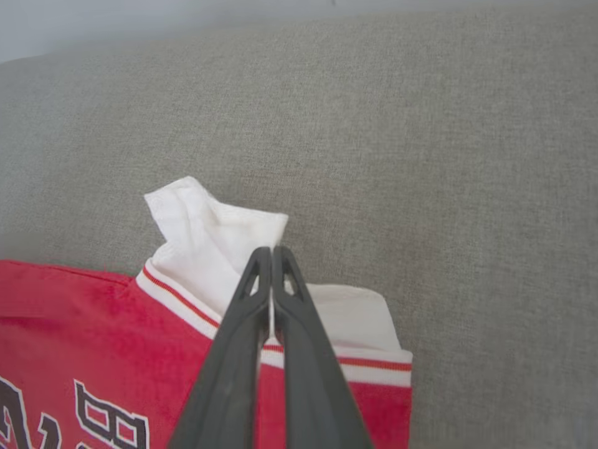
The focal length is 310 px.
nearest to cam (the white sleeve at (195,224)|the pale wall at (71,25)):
The white sleeve.
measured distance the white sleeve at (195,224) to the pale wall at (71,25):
56.0 cm.
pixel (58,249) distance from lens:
22.4 cm.
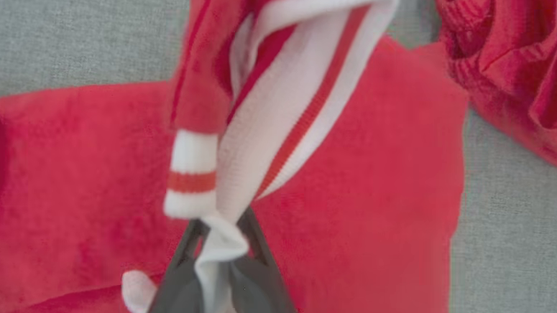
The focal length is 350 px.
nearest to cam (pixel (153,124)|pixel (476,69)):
Pixel (153,124).
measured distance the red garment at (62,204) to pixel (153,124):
5.4 cm.
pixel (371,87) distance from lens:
17.4 cm.
